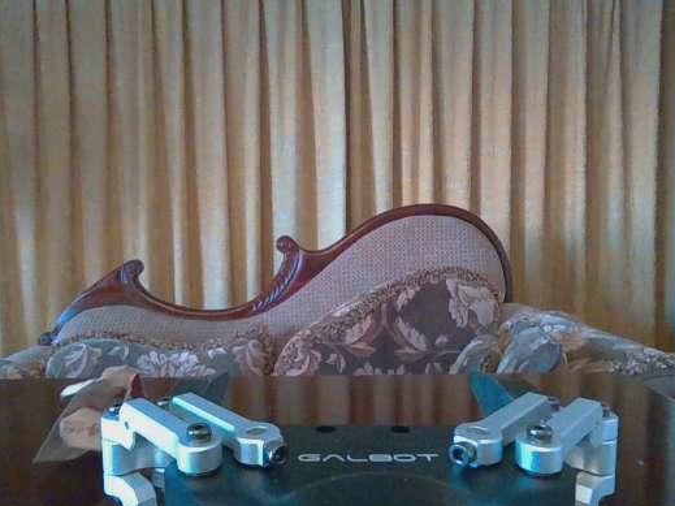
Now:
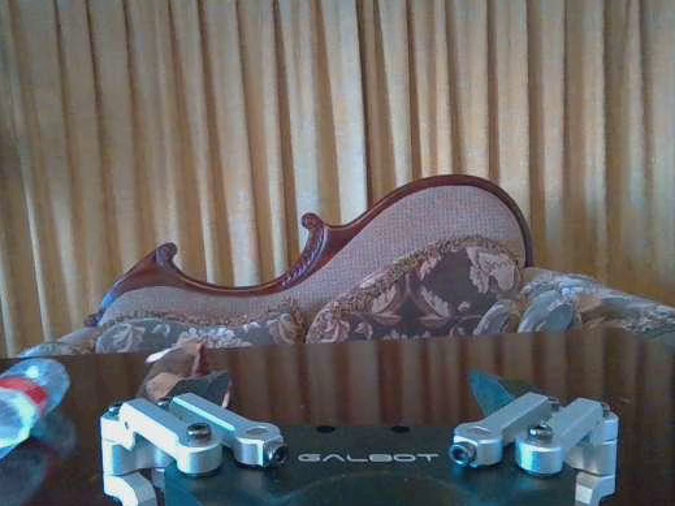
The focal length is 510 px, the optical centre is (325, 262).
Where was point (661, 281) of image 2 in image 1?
[638, 323]
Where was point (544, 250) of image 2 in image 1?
[523, 286]
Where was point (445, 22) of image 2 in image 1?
[431, 54]
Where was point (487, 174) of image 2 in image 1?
[468, 206]
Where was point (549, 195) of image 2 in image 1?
[529, 231]
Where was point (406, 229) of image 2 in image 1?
[384, 258]
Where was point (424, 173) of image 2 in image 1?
[405, 202]
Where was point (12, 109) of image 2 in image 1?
out of view
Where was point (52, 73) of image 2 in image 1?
[25, 79]
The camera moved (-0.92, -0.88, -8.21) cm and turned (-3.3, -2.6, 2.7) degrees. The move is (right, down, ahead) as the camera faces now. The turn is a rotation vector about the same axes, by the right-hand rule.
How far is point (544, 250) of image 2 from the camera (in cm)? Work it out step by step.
Same point in image 1: (523, 286)
Lens distortion: small
With the camera's turn undone = (523, 286) rotated by (3.3, 2.6, -2.7) degrees = (550, 247)
Disparity in x = 550 - 544 = 6 px, too small to triangulate
Depth: about 245.8 cm
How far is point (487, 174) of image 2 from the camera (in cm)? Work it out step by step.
Same point in image 1: (468, 206)
Lens distortion: small
With the camera's turn undone = (468, 206) rotated by (3.3, 2.6, -2.7) degrees = (491, 168)
Disparity in y = 168 - 174 = -6 px, too small to triangulate
Depth: about 243.7 cm
